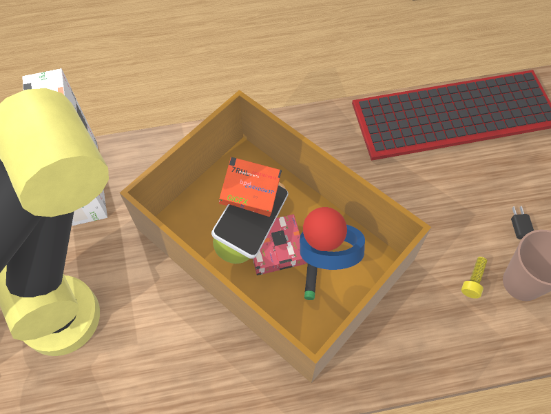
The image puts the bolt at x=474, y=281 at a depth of 898 mm.
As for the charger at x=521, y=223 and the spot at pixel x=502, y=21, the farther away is the spot at pixel x=502, y=21.
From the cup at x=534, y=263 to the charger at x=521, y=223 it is 72 mm.
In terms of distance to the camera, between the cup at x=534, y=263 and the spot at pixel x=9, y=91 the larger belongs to the spot at pixel x=9, y=91.
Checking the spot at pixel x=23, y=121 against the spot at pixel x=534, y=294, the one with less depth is the spot at pixel x=23, y=121.
